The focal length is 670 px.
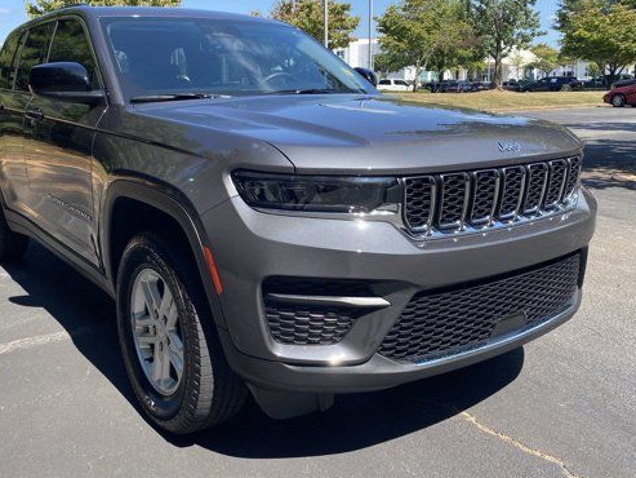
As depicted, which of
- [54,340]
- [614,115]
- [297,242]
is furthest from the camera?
[614,115]

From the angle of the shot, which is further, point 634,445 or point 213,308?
point 634,445

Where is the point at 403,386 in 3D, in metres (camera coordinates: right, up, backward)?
(0.44, -0.76, -3.52)

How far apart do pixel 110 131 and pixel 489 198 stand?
1.77m

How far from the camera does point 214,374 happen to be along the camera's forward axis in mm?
2655

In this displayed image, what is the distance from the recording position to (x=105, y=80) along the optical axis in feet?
11.0

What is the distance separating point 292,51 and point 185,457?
8.40 ft

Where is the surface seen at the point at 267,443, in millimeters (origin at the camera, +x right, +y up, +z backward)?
(-223, -898, -2984)

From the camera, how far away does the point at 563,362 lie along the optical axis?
3811 millimetres

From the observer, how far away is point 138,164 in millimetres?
2878

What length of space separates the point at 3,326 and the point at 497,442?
3120 mm

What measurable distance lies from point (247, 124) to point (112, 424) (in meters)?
1.54

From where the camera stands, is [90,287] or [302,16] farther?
[302,16]

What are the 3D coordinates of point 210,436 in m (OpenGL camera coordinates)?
(-0.48, -0.88, -3.03)

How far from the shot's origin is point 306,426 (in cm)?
313

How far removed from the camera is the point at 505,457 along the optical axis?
9.46 feet

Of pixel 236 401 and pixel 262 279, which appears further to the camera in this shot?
pixel 236 401

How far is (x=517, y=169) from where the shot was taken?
276 cm

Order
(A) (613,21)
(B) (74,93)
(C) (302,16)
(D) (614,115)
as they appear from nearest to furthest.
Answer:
(B) (74,93) → (D) (614,115) → (C) (302,16) → (A) (613,21)

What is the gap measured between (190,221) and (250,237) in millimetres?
324

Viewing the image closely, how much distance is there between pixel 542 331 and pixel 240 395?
1.34m

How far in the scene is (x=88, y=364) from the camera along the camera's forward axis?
3716 millimetres

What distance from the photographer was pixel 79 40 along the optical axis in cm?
378
